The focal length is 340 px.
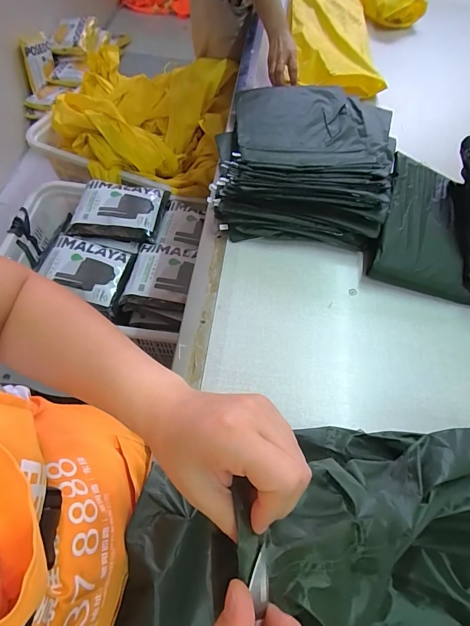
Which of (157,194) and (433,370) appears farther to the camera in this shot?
(157,194)

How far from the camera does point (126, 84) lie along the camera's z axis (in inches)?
57.14

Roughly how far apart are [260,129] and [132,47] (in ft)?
6.938

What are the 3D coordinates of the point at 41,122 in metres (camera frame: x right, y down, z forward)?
(-0.803, -0.792, 1.401)

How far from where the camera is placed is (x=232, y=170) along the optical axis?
0.635 meters

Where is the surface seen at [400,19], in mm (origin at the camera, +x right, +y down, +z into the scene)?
(535, -948, 1088)

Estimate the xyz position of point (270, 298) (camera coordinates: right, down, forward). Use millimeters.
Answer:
(62, -26, 586)

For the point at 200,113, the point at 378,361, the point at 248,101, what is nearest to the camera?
the point at 378,361

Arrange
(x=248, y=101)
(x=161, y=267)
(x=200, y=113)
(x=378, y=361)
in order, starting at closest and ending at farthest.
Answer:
(x=378, y=361), (x=248, y=101), (x=161, y=267), (x=200, y=113)

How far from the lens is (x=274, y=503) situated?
0.540 ft

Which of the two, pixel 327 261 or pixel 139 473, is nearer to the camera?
pixel 139 473

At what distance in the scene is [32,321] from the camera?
0.920ft

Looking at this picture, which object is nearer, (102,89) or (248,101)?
(248,101)

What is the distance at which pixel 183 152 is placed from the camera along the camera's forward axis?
4.610ft

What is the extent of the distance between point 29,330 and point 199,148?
1283 millimetres

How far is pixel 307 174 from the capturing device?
0.629 m

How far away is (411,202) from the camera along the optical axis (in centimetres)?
63.3

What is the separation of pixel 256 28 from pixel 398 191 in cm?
80.5

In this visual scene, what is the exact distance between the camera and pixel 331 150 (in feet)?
2.360

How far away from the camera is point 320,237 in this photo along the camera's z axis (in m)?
0.625

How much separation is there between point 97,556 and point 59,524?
47mm

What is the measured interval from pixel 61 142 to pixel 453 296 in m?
1.562

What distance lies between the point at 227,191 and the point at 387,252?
0.305m
